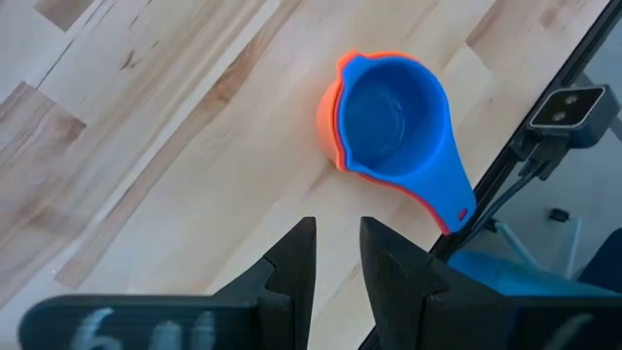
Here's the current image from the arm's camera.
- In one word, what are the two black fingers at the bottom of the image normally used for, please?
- Gripping
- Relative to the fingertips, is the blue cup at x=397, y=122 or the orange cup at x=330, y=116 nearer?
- the orange cup
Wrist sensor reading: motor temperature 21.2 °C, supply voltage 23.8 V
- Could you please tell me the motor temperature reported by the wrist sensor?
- 21.2 °C
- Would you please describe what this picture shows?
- A black gripper is above a light wooden table holding a blue cup with a handle, nested in an orange-red one, with a small camera-like device and cable beyond the table's edge.
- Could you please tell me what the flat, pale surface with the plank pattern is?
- It is a wooden tabletop.
